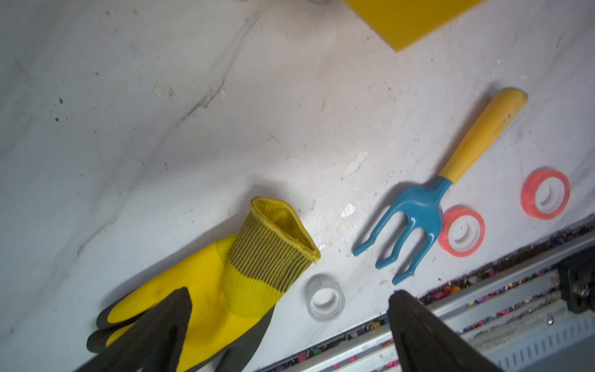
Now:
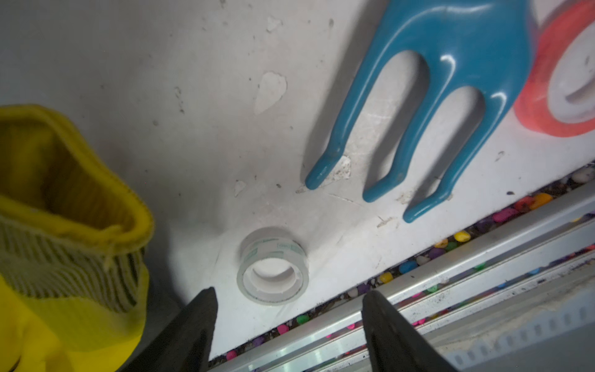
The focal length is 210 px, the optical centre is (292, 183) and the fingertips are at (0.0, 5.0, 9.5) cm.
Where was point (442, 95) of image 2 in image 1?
[412, 229]
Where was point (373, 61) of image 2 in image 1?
[390, 211]
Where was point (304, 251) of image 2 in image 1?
[341, 291]
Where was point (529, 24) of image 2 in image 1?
[440, 212]
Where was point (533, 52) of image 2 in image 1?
[442, 221]
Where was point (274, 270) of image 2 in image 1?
[321, 300]
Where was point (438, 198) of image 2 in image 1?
[409, 273]
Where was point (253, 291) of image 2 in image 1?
[312, 310]
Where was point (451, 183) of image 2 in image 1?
[414, 267]
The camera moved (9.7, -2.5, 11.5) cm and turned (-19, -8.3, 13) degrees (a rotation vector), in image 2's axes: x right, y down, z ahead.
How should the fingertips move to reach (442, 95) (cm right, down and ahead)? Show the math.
Match in image 1: (412, 229)
Lens distortion: small, but non-square pixels can throw off triangulation
Estimated depth: about 8.4 cm
Right of the camera: about 6.1 cm
Down from the camera: about -3.3 cm
Offset = (right, down, depth) - fingertips = (6.1, -3.3, 8.4) - (0.0, 5.0, 9.5) = (6.1, -8.3, -1.1) cm
Would the fingertips close on that exact spot? no
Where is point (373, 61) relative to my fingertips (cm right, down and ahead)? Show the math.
Match in image 1: (390, 211)
Lens distortion: small
With the camera's turn undone = (390, 211) rotated by (19, 8.3, -13) degrees = (430, 111)
Parallax in x = 430 - 373 = 57 px
Pixels from centre = 430 - 292 = 138 px
Depth = (focal length * move right - pixels from centre * move ahead) / parallax = (210 * 9.7 - 138 * 11.5) / 57 = (2037 - 1587) / 57 = 450 / 57 = 7.9 cm
Right of the camera: about 3.1 cm
Down from the camera: about -4.3 cm
Offset = (right, down, depth) - fingertips = (3.1, -4.3, 7.9) - (0.0, 5.0, 9.5) = (3.1, -9.3, -1.6) cm
Would the fingertips close on that exact spot? no
